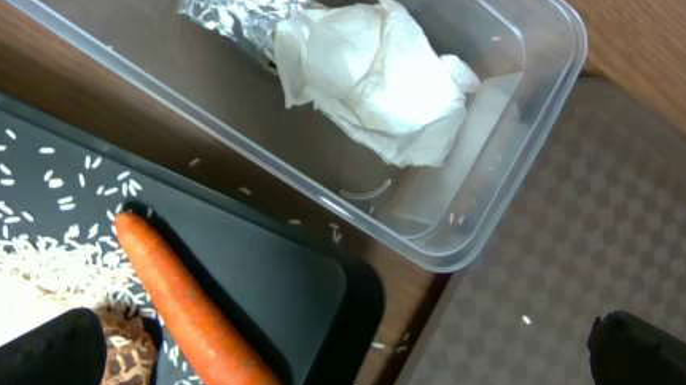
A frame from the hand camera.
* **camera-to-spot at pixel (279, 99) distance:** 11 in
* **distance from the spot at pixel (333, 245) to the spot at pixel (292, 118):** 3 in
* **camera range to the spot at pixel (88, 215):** 10 in
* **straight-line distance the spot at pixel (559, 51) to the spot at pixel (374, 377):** 8 in
